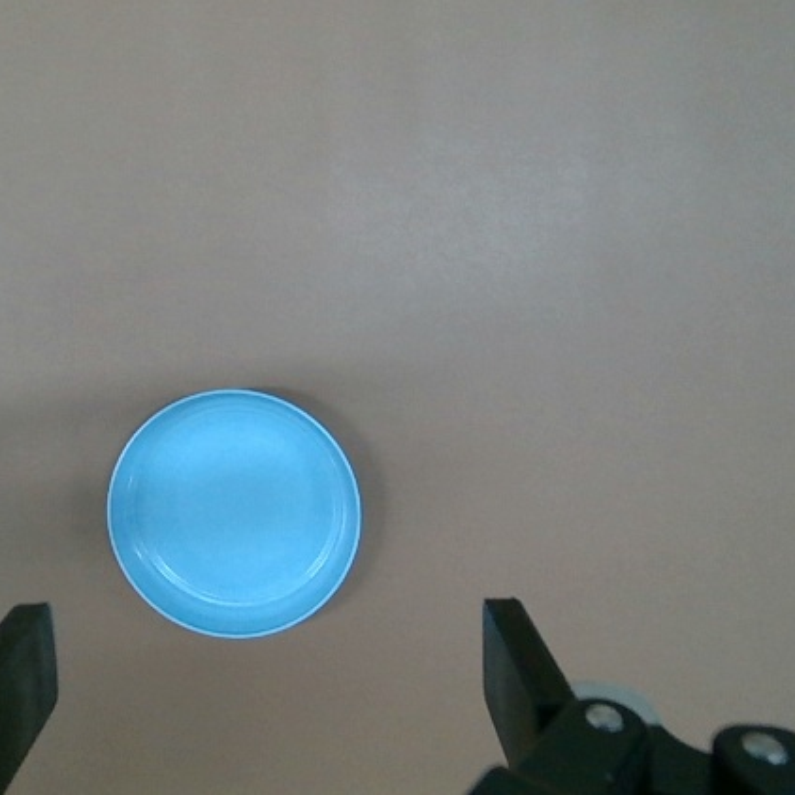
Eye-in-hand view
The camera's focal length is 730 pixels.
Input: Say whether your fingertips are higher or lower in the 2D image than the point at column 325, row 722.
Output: higher
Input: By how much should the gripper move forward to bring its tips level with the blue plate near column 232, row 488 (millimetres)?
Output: 410
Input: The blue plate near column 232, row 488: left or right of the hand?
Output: left
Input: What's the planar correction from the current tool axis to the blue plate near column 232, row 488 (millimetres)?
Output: left: 54 / down: 102
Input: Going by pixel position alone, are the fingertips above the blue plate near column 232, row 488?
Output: no
